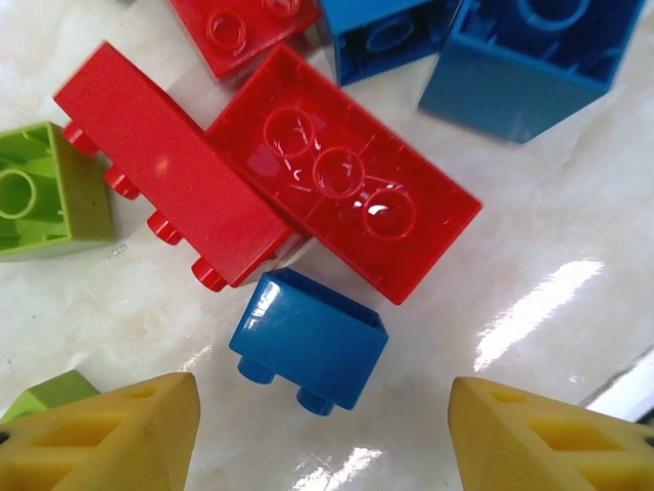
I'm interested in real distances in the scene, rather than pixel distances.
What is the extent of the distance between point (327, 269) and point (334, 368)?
0.112ft

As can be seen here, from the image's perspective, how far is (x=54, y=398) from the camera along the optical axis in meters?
0.112

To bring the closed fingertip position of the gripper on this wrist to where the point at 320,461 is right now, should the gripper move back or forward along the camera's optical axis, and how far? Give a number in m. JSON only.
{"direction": "forward", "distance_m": 0.026}

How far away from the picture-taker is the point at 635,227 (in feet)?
0.372

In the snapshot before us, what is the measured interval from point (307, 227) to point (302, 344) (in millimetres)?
27

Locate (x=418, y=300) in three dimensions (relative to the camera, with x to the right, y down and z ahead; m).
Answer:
(0.029, 0.015, 0.118)

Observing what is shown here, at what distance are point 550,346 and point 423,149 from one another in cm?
6.8

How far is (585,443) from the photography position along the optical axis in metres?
0.069

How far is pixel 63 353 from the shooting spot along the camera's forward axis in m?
0.126

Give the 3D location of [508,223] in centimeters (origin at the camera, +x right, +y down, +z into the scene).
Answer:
(5.5, -0.7, 11.6)

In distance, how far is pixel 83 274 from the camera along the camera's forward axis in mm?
125

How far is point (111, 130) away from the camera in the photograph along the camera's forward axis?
0.095 m

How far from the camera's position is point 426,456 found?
117 mm

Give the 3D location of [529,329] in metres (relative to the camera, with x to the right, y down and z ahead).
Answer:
(0.061, 0.023, 0.115)

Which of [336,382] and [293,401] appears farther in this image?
[293,401]

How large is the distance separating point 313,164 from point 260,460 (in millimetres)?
89

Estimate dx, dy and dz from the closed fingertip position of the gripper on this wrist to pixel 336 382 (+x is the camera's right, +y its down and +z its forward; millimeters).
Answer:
(3, -3, 0)

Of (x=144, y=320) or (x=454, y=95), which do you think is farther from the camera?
(x=144, y=320)

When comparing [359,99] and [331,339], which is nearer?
[331,339]

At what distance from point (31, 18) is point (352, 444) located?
167mm

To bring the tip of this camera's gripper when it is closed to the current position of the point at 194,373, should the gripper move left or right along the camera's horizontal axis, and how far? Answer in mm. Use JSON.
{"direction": "left", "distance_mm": 39}

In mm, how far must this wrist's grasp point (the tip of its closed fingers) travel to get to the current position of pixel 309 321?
18

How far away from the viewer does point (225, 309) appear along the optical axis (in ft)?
0.399

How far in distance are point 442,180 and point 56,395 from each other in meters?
0.121

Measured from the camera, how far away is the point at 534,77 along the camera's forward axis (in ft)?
0.251
